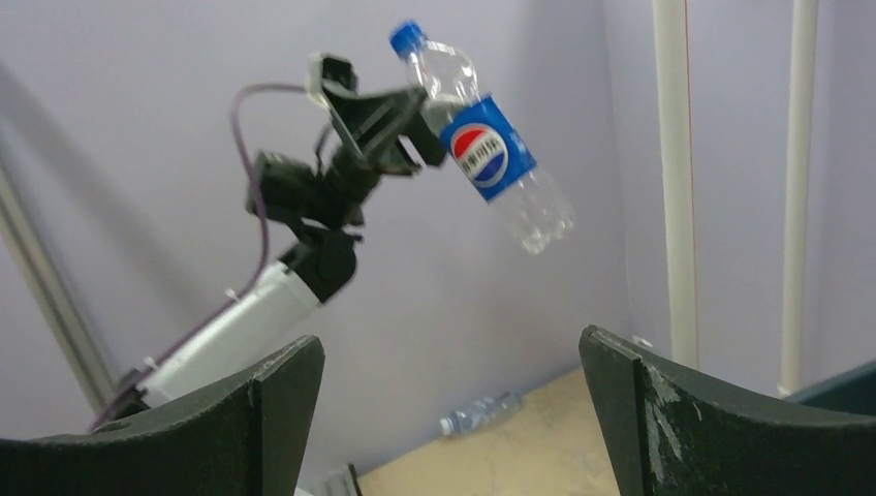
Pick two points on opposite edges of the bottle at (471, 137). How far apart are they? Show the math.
True size ≈ 5.9 cm
Edges: (450, 153), (503, 115)
Apparent size = √((503 − 450)² + (153 − 115)²) = 65 px
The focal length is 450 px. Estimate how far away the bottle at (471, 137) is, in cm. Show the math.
Depth = focal length × true size ÷ apparent size = 450 × 5.9 ÷ 65 = 40.8 cm
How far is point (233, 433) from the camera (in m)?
0.098
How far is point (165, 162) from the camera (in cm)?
67.1
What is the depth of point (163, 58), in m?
0.642
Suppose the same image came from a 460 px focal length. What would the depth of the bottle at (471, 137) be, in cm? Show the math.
Depth = focal length × true size ÷ apparent size = 460 × 5.9 ÷ 65 = 41.8 cm
